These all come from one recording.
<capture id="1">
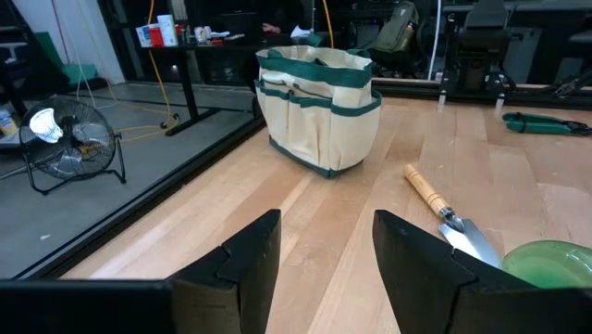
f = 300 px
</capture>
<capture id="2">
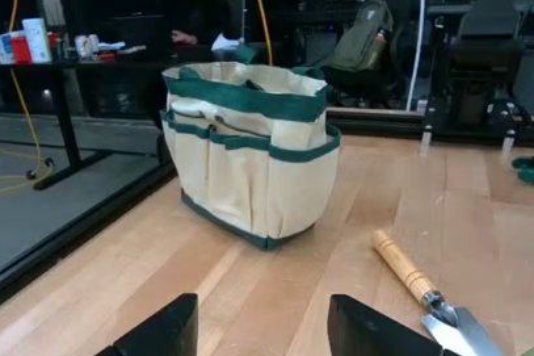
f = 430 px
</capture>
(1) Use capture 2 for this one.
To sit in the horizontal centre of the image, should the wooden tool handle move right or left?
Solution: left
